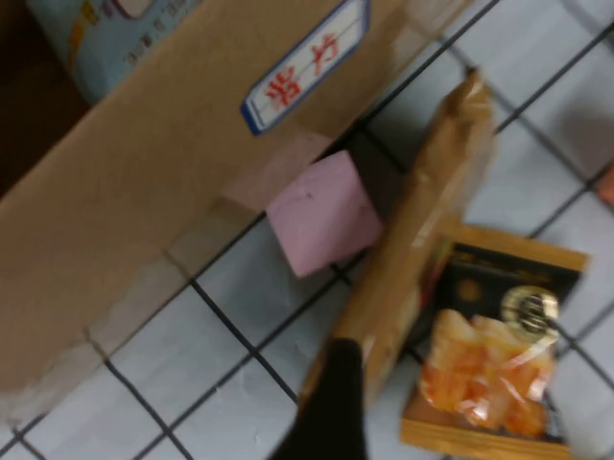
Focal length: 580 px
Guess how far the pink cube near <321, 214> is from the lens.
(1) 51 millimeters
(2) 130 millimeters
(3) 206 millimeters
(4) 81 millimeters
3
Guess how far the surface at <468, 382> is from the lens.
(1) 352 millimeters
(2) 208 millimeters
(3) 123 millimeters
2
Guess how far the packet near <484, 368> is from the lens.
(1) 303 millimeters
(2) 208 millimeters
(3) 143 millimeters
2
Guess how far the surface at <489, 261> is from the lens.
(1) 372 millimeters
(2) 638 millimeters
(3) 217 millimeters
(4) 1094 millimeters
3
